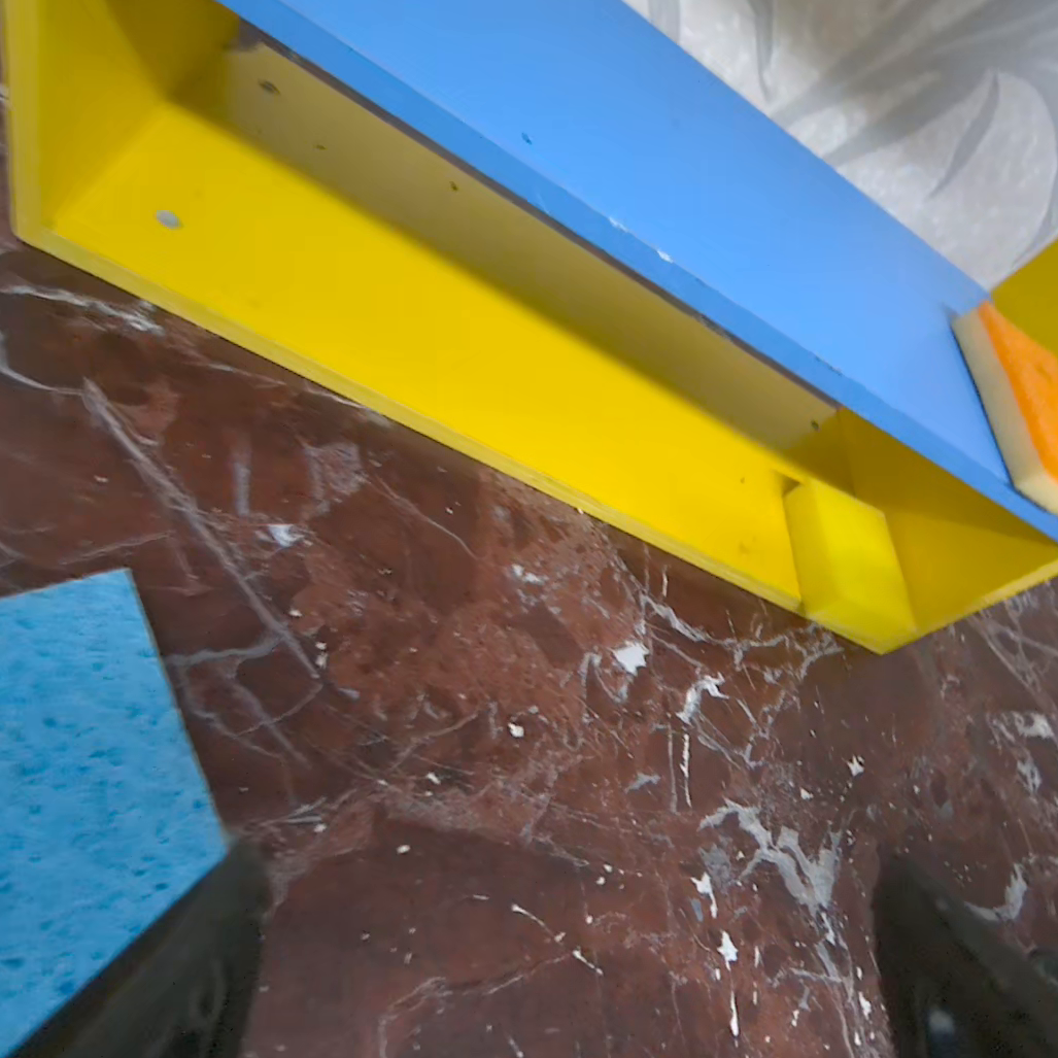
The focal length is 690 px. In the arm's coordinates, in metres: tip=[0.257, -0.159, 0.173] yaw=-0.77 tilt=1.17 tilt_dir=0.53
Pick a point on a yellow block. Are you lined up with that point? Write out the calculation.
Yellow block: pixel (848, 551)
Where the gripper would land if it went straight down: (260, 982)
Error right in the picture: about 0.288 m
Error up in the picture: about 0.214 m
Picture right, in the arm's axes = (cos(yaw), sin(yaw)) = (cos(-0.77), sin(-0.77)) = (0.718, -0.696)
Picture up, in the arm's axes = (-sin(yaw), cos(yaw)) = (0.696, 0.718)
Move = error right * picture right + error up * picture up = 0.288 * (0.718, -0.696) + 0.214 * (0.696, 0.718) = (0.356, -0.047) m
Target = tip + move = (0.257, -0.159) + (0.356, -0.047) = (0.613, -0.206) m
Distance to move = sqrt(0.356^2 + (-0.047)^2) = 0.359 m
Lined up (within 0.02 m)? 0.359 >= 0.02, so no
